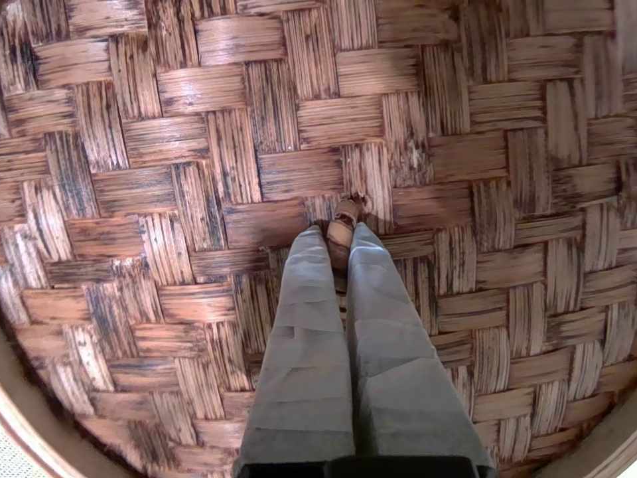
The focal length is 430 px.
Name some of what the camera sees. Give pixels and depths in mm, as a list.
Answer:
- lid [204,166]: 130 mm

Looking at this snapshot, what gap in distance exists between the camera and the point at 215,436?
0.158 metres

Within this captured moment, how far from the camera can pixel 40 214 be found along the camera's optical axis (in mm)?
133

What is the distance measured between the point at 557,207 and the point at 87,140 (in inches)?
5.91

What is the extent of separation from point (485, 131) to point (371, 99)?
3.7cm

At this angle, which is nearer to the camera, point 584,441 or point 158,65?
point 158,65

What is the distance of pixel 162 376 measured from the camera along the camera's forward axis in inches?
5.89

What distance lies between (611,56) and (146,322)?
170 mm

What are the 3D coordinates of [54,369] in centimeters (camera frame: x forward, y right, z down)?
(14.9, -9.6, 4.7)

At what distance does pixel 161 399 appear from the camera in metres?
0.153

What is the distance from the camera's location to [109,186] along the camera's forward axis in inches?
5.15

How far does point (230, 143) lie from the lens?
129mm

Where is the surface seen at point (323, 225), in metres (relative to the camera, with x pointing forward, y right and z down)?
(0.137, 0.001, -0.004)

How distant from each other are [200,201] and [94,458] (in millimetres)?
110

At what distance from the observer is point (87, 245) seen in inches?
5.36

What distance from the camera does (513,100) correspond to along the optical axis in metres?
0.131
